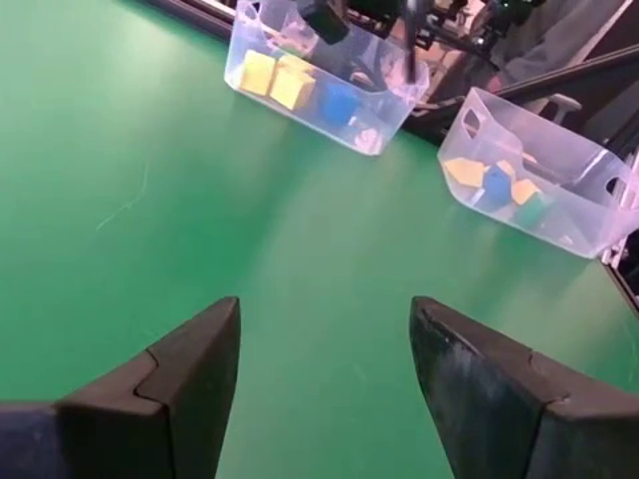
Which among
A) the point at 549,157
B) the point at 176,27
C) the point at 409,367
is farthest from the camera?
the point at 549,157

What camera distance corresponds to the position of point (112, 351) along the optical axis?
0.564 ft

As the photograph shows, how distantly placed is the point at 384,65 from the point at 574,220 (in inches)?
10.20

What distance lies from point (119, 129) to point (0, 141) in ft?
0.244

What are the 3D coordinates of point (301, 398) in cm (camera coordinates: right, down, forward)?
(-0.8, 7.2, 19.5)

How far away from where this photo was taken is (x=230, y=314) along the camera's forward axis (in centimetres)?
9.1

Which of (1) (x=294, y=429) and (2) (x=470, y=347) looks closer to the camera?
(2) (x=470, y=347)

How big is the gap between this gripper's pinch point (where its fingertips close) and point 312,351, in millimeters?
114

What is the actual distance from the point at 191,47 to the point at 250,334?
0.379m

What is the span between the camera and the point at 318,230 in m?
0.300

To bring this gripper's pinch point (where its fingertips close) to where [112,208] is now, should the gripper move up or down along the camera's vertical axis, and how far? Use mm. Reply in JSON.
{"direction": "up", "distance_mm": 37}

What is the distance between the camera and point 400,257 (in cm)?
31.8

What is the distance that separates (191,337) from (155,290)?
0.138 m

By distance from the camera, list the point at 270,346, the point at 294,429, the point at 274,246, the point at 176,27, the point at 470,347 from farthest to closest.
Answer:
1. the point at 176,27
2. the point at 274,246
3. the point at 270,346
4. the point at 294,429
5. the point at 470,347

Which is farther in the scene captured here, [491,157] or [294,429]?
[491,157]

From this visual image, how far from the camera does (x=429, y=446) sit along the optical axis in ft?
0.672

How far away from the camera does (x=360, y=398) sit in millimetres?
209

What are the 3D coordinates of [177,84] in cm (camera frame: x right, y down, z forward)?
(-12.8, -14.0, 38.2)

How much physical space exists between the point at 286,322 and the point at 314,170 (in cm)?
17.3

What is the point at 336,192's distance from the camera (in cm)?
35.2

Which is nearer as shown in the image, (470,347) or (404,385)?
(470,347)

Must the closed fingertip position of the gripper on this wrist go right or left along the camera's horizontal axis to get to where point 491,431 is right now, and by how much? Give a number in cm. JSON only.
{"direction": "right", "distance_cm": 2.6}

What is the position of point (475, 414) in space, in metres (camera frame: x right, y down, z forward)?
(0.028, 0.031, 0.078)

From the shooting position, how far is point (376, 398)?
0.698ft

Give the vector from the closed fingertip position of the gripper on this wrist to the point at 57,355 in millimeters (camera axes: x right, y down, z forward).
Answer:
(-105, 26, 51)

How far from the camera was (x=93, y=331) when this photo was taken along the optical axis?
175 mm

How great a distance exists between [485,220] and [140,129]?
0.325 metres
